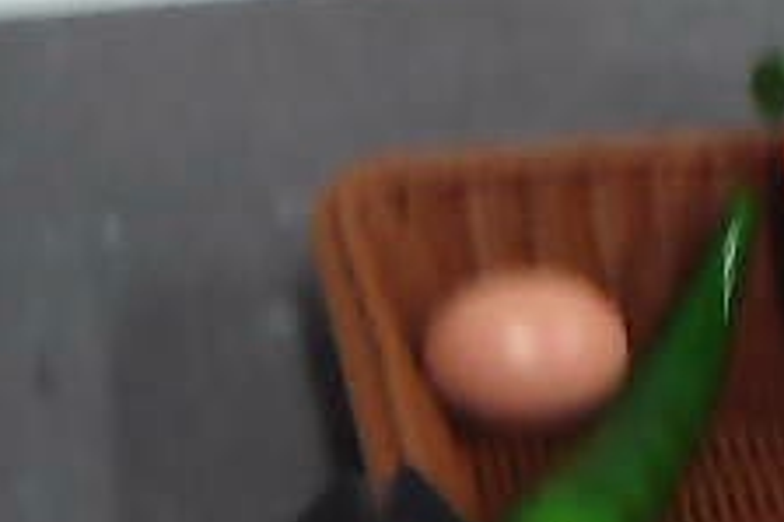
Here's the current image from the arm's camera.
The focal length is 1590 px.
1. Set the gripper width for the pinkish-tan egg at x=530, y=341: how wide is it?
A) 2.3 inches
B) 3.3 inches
A)
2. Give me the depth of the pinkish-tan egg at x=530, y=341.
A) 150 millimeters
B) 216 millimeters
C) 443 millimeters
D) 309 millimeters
C)
